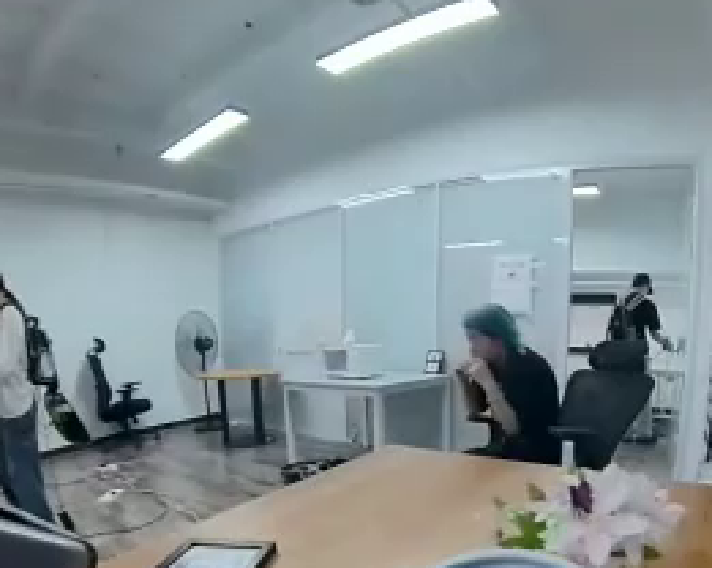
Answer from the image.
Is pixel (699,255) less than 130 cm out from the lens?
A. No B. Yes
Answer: A. No
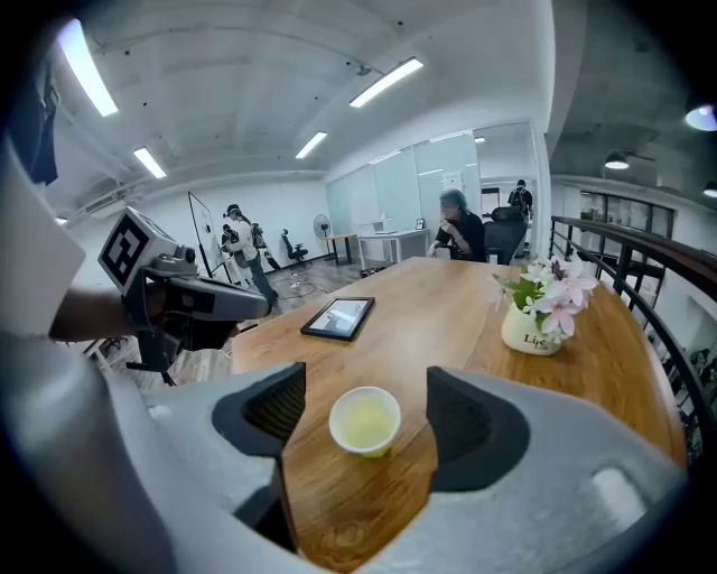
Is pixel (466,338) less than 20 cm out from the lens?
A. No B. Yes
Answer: A. No
